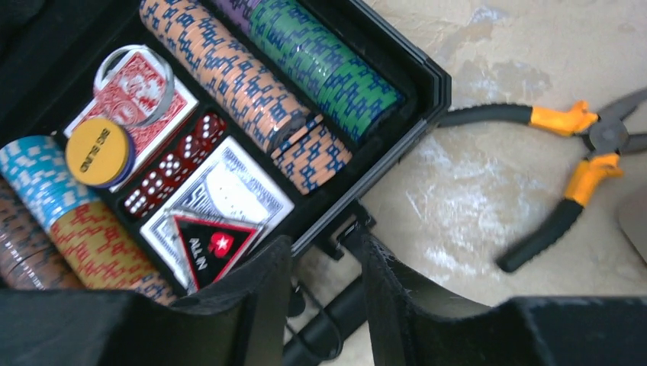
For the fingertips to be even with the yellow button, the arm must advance 9.6 cm.
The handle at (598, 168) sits 17.3 cm from the gripper's fingertips.
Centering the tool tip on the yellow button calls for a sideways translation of 16.1 cm left.
